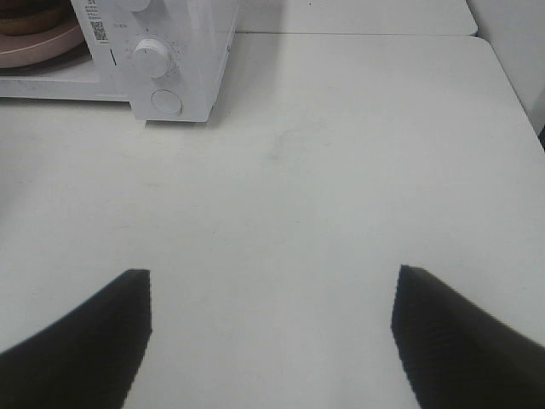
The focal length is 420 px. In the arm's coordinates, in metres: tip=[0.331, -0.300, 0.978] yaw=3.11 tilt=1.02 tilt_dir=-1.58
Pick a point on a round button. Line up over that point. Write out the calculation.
Round button: pixel (152, 60)
Where the gripper would land: below the picture
Offset right in the picture ≈ -0.125 m
Offset up in the picture ≈ 0.332 m
Picture right, in the arm's axes = (cos(yaw), sin(yaw)) = (cos(3.11), sin(3.11)) = (-1.000, 0.032)
Picture up, in the arm's axes = (-sin(yaw), cos(yaw)) = (-0.032, -1.000)
Move = offset right × picture right + offset up × picture up = -0.125 × (-1.000, 0.032) + 0.332 × (-0.032, -1.000) = (0.114, -0.336) m
Goal = tip + move = (0.331, -0.300) + (0.114, -0.336) = (0.445, -0.636) m
Distance to move = √(0.114² + (-0.336)²) = 0.355 m
Lined up already (within 0.02 m)? 0.355 ≥ 0.02, so no
